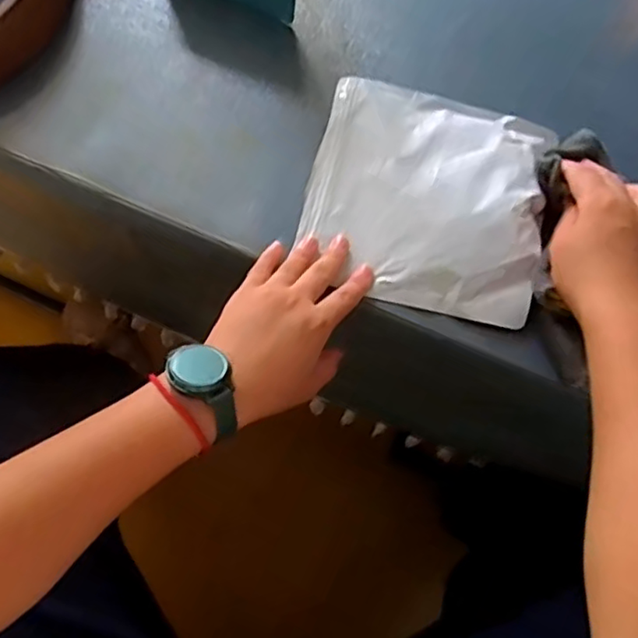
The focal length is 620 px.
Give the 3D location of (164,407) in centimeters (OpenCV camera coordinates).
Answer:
(-8.9, 5.1, 35.1)

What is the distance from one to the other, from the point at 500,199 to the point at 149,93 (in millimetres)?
293

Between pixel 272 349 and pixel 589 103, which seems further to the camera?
pixel 589 103

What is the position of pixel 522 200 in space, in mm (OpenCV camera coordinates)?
(149, -86, 471)

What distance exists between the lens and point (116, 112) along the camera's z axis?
510 millimetres

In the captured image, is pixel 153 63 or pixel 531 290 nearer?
pixel 531 290

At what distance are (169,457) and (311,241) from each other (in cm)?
20.0

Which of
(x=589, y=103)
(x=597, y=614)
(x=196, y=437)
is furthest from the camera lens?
(x=589, y=103)

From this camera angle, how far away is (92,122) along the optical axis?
505 millimetres

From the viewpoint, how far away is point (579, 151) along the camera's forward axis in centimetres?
51.3

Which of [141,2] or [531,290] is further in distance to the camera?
[141,2]

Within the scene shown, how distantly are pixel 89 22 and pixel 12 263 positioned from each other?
37.2 centimetres

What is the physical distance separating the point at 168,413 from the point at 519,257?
27.5cm

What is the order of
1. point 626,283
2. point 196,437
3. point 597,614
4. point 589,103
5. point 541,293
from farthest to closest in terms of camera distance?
point 589,103, point 541,293, point 626,283, point 196,437, point 597,614

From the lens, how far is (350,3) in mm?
568

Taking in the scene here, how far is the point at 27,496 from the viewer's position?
31.7 centimetres

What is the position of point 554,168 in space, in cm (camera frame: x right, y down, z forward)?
(17.4, -11.0, 47.7)

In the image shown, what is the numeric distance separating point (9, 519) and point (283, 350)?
7.09 inches

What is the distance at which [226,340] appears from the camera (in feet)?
1.30

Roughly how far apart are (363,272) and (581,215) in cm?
15.4

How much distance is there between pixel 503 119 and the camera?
509mm

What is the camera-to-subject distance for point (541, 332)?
1.512ft

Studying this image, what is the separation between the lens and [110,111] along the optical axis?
1.673 ft
